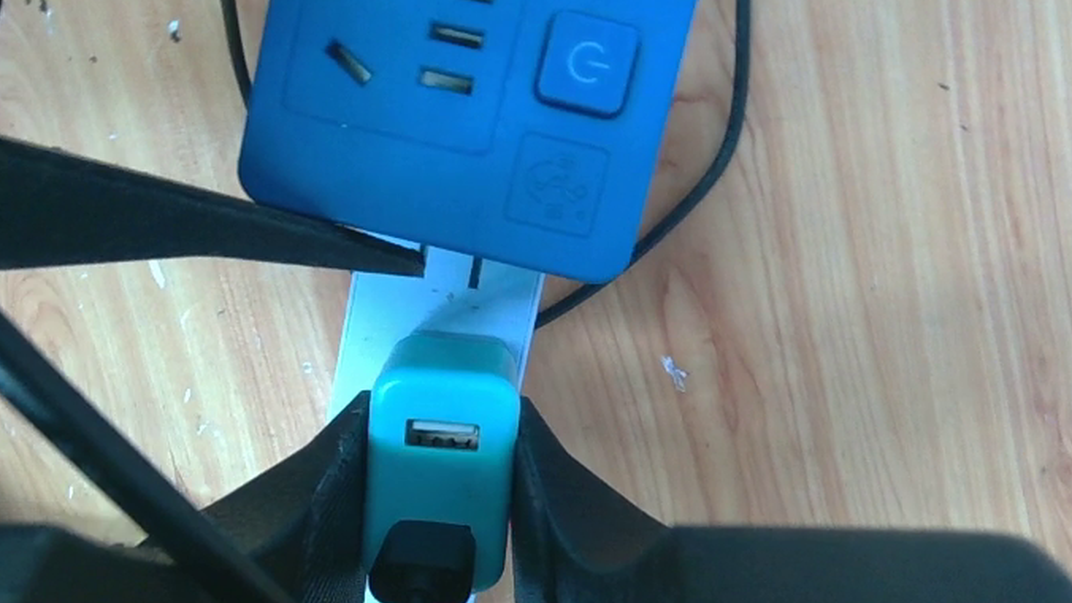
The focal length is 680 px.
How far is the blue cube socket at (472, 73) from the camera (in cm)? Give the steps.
Real size: about 5.8 cm
Endpoints: (264, 26), (665, 117)
Apparent size = sqrt((665 - 264)^2 + (117 - 26)^2) = 411 px
Depth = focal length * real size / apparent size = 680 * 5.8 / 411 = 9.6 cm
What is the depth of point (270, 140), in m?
0.10
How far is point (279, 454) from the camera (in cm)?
20.6
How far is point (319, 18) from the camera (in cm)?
9.5
